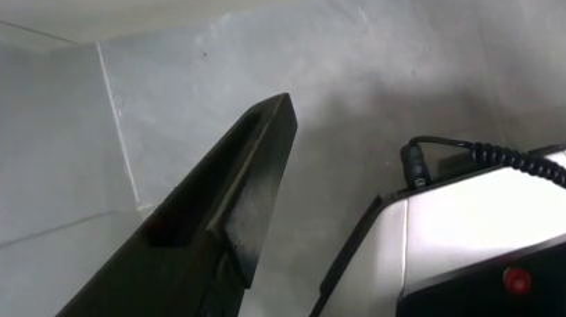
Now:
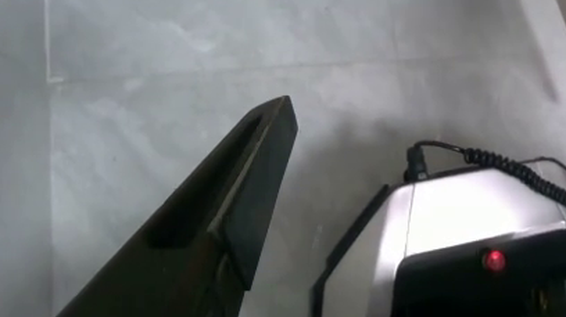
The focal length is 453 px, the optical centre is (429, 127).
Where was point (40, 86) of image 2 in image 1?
[132, 220]
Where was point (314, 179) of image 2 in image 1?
hidden
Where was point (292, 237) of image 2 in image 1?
out of view
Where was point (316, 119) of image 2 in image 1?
hidden
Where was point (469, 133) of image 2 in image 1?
out of view
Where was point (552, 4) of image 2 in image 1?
out of view
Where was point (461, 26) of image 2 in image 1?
out of view
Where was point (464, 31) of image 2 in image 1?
out of view
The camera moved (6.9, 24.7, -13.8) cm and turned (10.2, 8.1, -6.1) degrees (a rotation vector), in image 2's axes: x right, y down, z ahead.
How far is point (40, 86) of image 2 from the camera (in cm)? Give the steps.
Match in image 1: (132, 220)
Lens distortion: small
With the camera's turn undone = (132, 220) rotated by (-10.2, -8.1, 6.1) degrees = (-4, 283)
Disparity in y = 283 - 86 = 197 px
Pixels from centre = 283 - 127 = 156 px
Depth = (focal length * move down - pixels from centre * move ahead) / disparity = (453 * 24.7 - 156 * (-13.8)) / 197 = (11189.1 - (-2152.8)) / 197 = 13341.9 / 197 = 67.7 cm
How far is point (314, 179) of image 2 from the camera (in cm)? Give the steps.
Match in image 1: hidden, so can't triangulate
Depth by eye ≈ 77.7 cm
